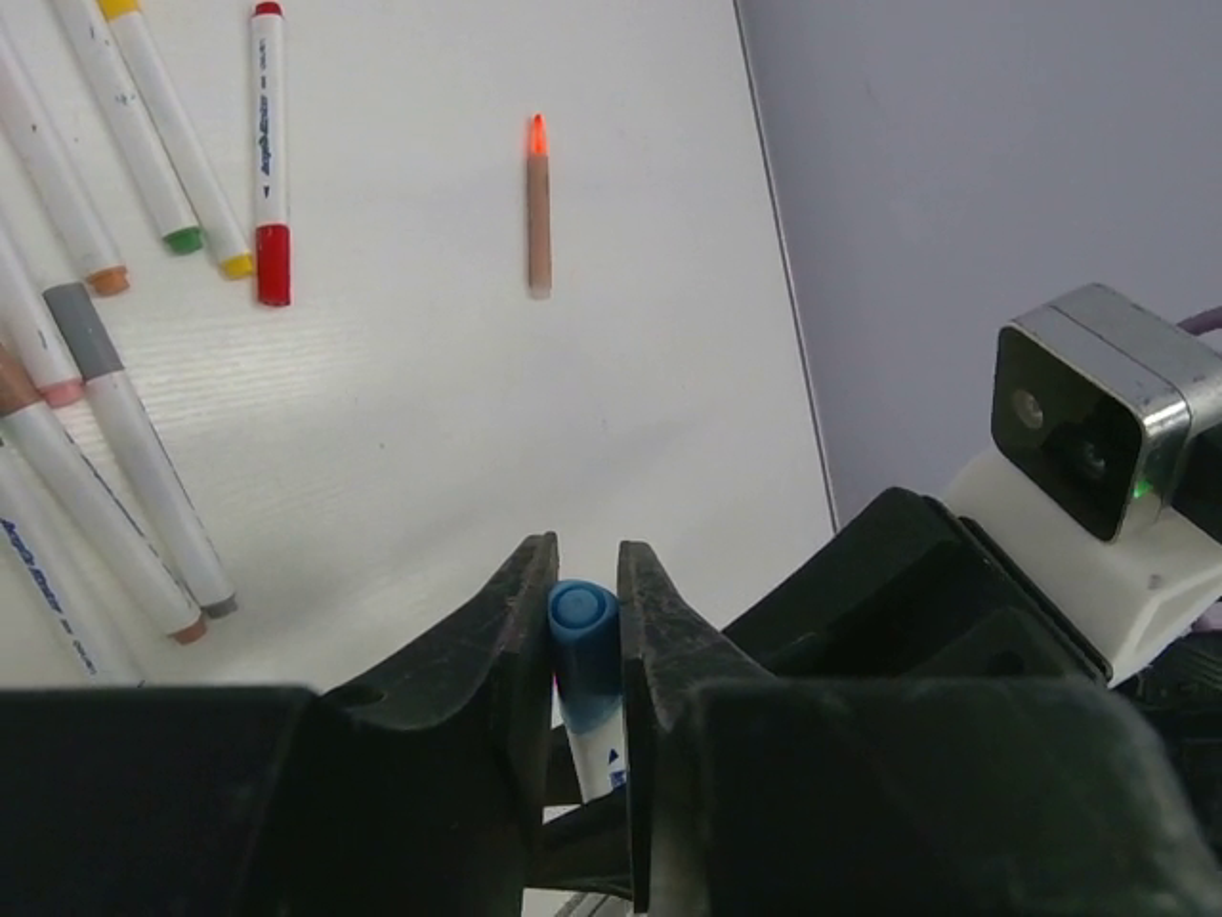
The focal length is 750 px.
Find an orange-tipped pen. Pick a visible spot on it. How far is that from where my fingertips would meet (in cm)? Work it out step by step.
Where the fingertips would meet: pixel (586, 550), depth ~ 14.9 cm
Orange-tipped pen: pixel (537, 151), depth ~ 41.2 cm
Ahead = object depth - fingertip depth = 41.2 - 14.9 = 26.3 cm
Right of the fingertips ~ -3.8 cm
Down from the fingertips ~ -19.2 cm
Total distance = sqrt(ahead**2 + right**2 + down**2) = sqrt(26.3**2 + (-3.8)**2 + (-19.2)**2) = 32.8 cm
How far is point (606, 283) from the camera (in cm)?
45.5
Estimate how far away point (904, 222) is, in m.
0.65
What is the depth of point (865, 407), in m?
0.71
